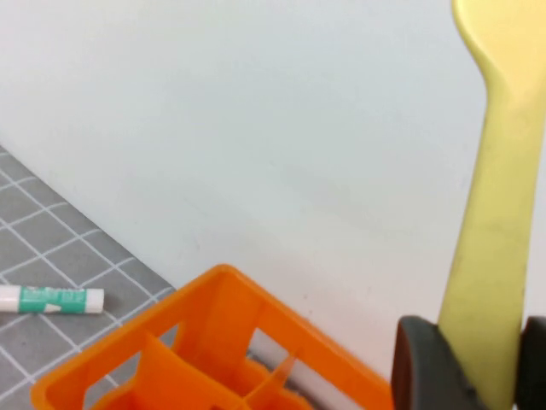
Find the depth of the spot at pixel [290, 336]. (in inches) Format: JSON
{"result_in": 12.9}
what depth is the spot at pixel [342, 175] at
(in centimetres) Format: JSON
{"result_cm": 34.1}
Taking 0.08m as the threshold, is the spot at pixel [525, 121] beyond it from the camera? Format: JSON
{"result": true}
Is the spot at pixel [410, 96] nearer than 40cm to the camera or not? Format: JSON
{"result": true}
